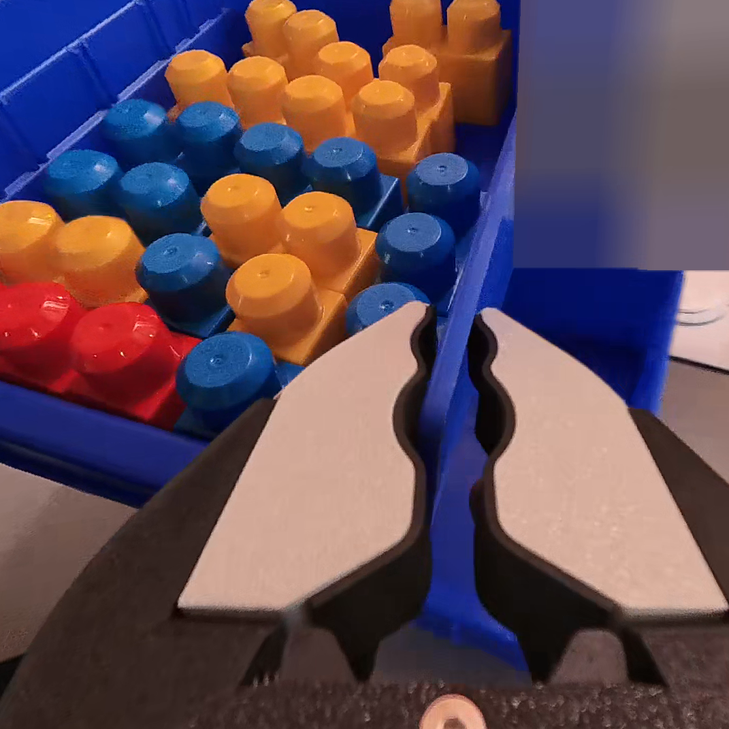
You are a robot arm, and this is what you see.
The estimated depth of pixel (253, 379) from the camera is 6.3 inches.
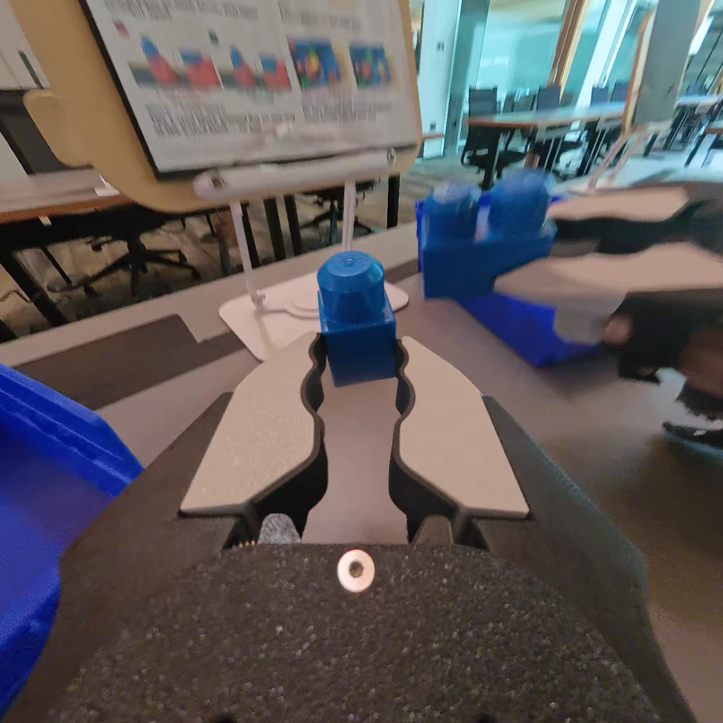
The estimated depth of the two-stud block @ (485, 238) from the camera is 6.0 inches.
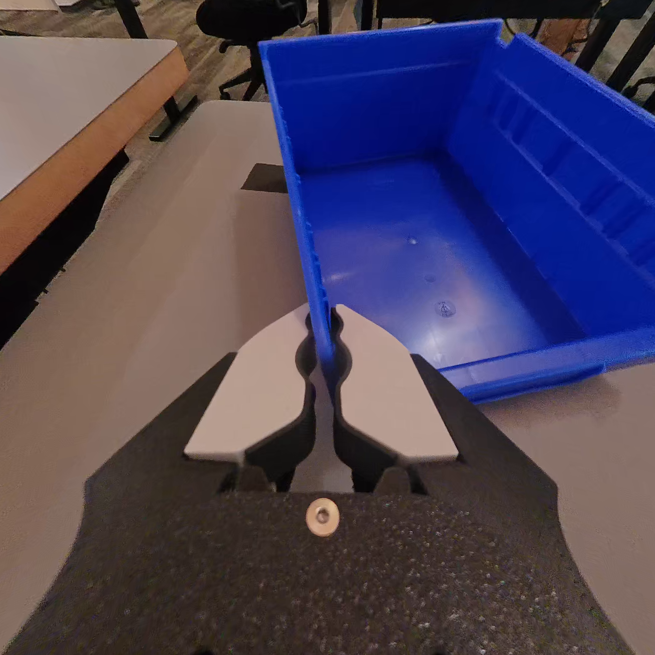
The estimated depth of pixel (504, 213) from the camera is 10.0 inches.
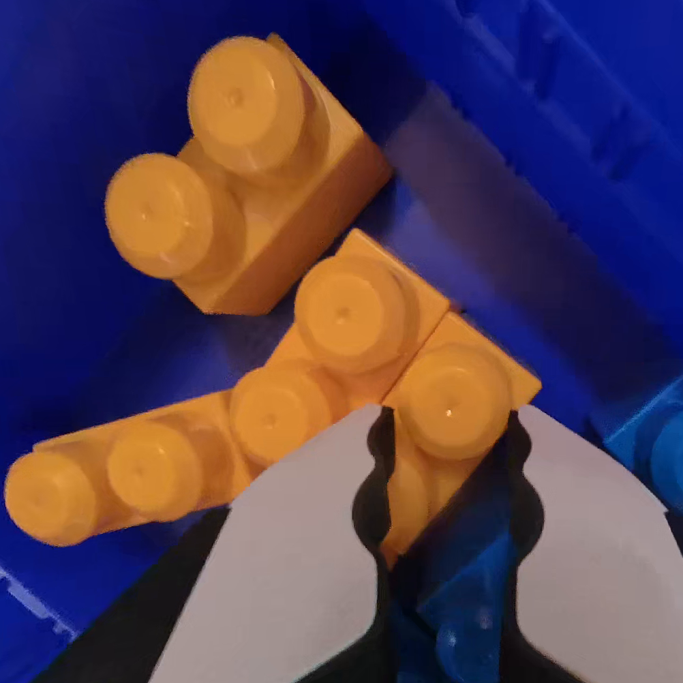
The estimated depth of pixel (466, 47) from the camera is 5.4 inches.
